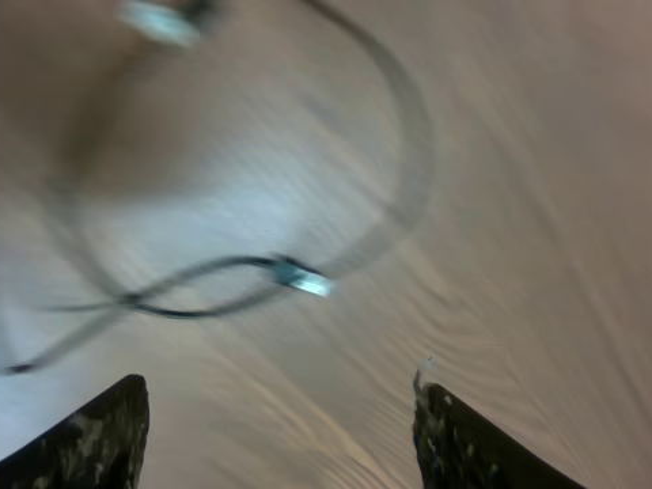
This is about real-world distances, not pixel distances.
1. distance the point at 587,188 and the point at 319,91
22.5 cm
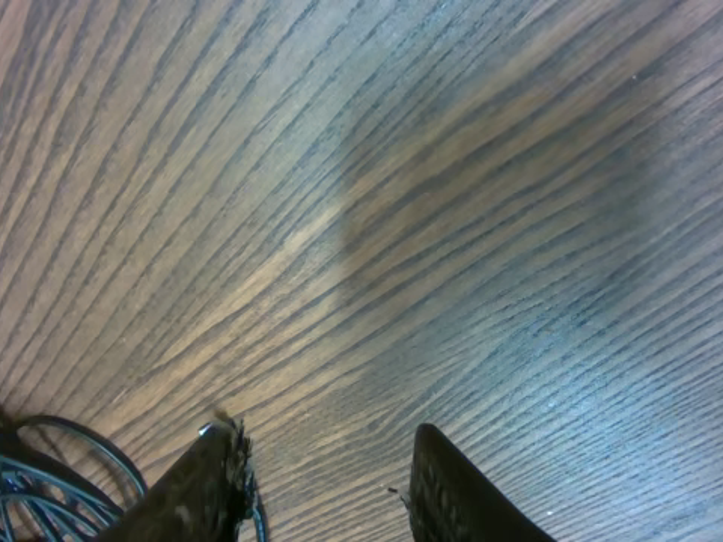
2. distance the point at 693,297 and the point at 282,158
13.3 cm
